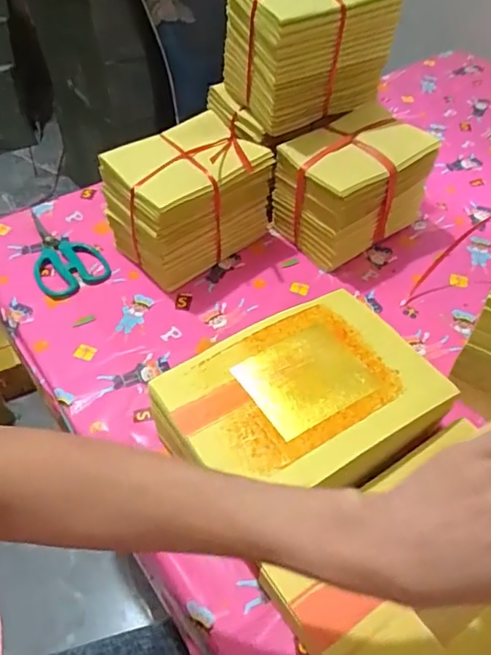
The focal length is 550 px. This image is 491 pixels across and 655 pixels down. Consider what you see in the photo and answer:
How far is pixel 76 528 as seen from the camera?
29.4 centimetres

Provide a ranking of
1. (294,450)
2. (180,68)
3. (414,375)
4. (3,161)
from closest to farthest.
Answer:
(294,450), (414,375), (180,68), (3,161)

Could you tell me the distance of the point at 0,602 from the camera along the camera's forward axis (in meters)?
1.095

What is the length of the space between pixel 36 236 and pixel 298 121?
360 mm

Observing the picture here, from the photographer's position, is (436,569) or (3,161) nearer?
(436,569)

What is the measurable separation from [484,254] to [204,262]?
14.15 inches

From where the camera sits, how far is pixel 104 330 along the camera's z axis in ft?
1.992

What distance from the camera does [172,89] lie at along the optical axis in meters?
1.507

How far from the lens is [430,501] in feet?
0.918

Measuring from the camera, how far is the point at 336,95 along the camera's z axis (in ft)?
2.149

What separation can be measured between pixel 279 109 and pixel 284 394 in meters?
0.335

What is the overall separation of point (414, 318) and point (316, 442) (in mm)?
256

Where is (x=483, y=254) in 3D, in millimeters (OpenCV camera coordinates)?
(307, -94, 700)

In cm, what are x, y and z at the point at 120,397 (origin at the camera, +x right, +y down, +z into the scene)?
(-12.7, 7.1, 55.7)

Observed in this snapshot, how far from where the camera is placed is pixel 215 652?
1.386 feet

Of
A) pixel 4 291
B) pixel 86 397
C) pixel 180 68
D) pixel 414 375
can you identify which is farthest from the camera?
pixel 180 68

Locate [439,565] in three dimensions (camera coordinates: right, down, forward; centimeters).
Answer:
(9.5, 11.7, 26.7)

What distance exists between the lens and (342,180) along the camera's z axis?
1.918ft

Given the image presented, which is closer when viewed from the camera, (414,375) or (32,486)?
(32,486)

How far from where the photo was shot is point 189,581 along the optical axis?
1.445 feet

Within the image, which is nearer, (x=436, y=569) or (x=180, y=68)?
(x=436, y=569)

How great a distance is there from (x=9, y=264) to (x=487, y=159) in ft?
2.316
